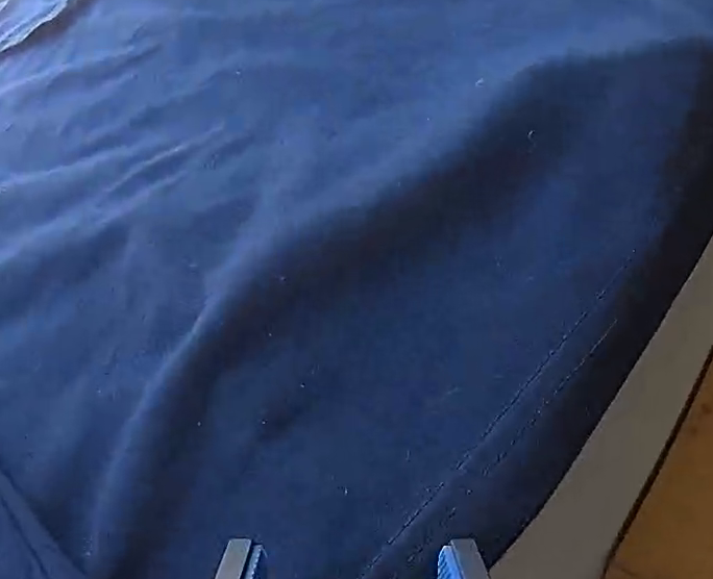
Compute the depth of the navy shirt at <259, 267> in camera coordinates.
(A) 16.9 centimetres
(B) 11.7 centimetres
A
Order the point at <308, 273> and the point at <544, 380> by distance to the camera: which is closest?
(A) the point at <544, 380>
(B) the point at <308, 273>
A
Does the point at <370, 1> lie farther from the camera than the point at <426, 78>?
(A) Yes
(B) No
A
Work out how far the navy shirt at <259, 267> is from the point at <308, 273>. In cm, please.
1.4 centimetres
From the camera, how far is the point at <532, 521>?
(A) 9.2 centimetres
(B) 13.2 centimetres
B
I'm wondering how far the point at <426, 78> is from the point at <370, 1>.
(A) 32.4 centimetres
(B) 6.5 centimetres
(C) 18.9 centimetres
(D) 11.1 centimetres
B
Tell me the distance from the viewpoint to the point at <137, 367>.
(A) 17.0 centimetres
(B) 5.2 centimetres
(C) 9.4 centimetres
A
